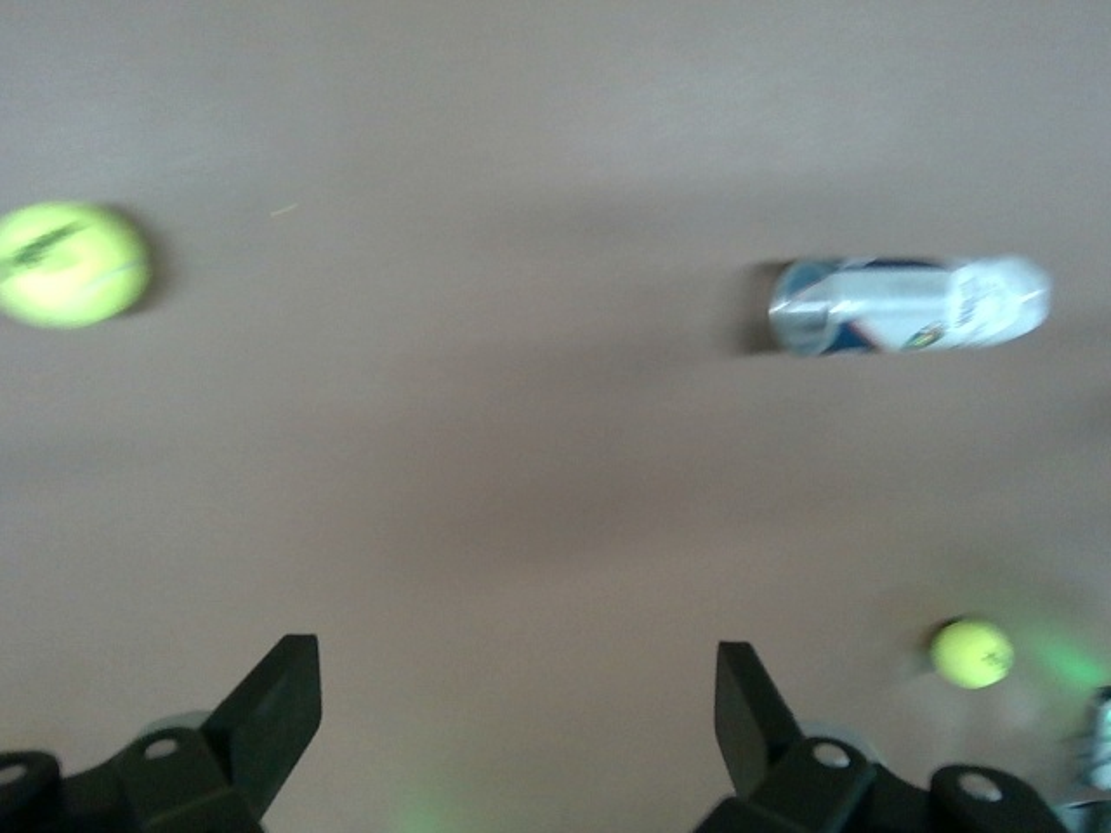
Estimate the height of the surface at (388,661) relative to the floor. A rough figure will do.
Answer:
It's 0 mm up.
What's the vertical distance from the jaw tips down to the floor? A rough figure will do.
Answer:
I'd estimate 359 mm.
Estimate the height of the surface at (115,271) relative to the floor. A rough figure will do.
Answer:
Its height is 43 mm.
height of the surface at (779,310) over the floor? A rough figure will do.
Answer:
It's 19 mm up.
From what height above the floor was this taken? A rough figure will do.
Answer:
The camera is at 491 mm.
